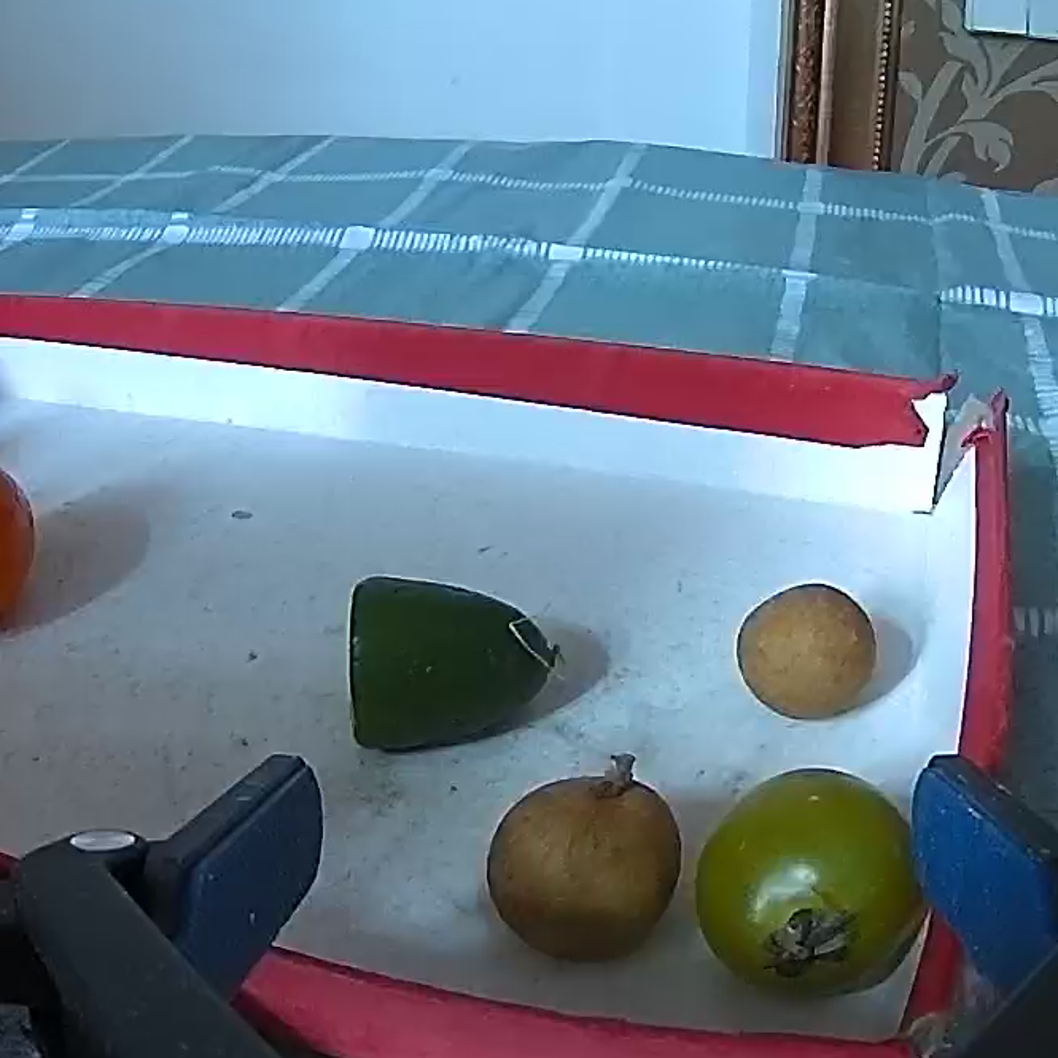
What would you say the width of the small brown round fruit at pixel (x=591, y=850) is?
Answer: Looks like 3.0 centimetres.
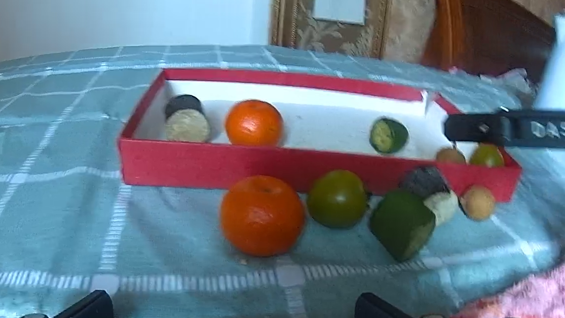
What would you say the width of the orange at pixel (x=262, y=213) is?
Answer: Looks like 4.2 centimetres.
